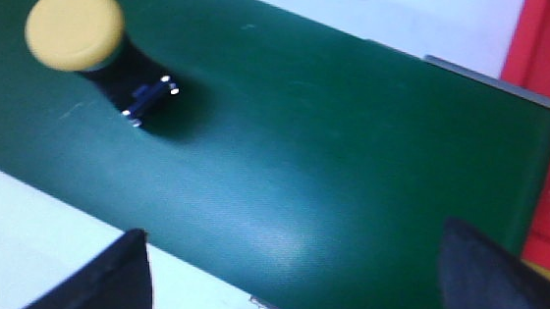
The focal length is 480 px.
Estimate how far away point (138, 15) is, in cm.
27.6
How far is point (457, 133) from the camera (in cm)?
25.1
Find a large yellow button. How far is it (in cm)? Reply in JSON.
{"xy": [74, 27], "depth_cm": 15.9}
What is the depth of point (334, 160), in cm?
24.9
